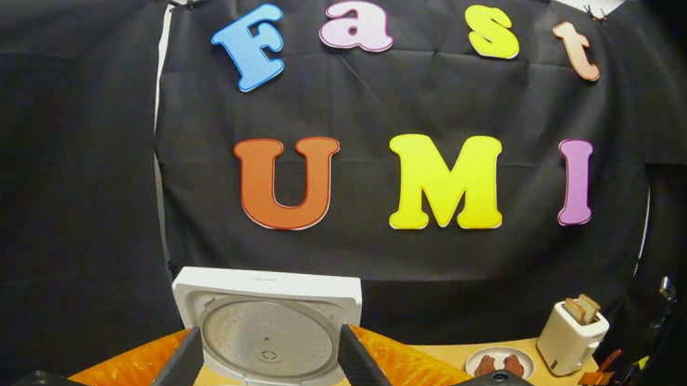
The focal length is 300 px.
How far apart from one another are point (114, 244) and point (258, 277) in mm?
677

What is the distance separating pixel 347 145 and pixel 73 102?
2.671ft

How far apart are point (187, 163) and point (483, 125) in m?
0.924

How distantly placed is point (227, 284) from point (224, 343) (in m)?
0.125

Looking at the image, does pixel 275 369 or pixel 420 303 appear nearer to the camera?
pixel 275 369

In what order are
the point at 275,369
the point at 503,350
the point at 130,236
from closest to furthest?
the point at 275,369 → the point at 503,350 → the point at 130,236

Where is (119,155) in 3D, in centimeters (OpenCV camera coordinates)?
(-66.1, -14.0, 69.7)

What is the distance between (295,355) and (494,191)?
2.322 feet

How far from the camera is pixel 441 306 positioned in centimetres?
78.3

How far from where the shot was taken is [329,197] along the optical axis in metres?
0.842

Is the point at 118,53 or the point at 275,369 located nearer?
the point at 275,369

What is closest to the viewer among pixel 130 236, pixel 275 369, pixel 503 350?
pixel 275 369

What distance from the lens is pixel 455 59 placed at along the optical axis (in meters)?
0.778

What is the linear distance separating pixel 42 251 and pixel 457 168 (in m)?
1.164

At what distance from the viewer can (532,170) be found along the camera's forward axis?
29.08 inches

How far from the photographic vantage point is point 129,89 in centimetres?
70.6

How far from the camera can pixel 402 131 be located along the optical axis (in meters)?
0.817

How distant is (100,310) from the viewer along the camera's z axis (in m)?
0.586

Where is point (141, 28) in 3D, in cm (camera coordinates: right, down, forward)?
(-65.8, -68.1, 69.8)

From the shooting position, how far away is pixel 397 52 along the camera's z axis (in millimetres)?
795

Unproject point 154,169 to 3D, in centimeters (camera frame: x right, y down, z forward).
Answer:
(-61.8, -9.4, 83.0)

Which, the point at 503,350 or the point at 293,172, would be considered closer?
the point at 503,350

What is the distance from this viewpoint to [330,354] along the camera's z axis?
32.6cm
